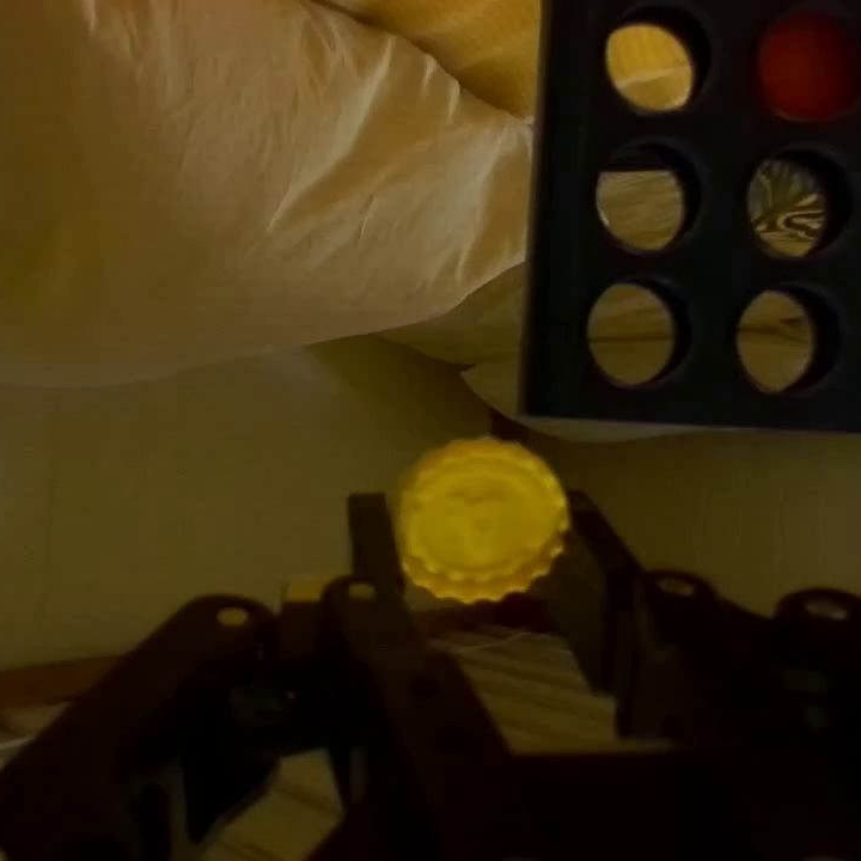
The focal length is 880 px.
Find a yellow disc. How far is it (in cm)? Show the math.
Pixel: (481, 518)
Opposite edges: (393, 533), (568, 506)
Size in the image = sqrt((568 - 393)^2 + (533 - 506)^2) = 177 px
Actual size ≈ 3.1 cm
Depth = focal length * actual size / size in the image = 880 * 3.1 / 177 = 15.4 cm
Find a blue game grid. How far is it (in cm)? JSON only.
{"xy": [859, 274], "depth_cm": 20.4}
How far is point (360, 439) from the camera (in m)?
1.81
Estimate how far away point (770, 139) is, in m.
0.20
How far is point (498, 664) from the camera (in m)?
1.71
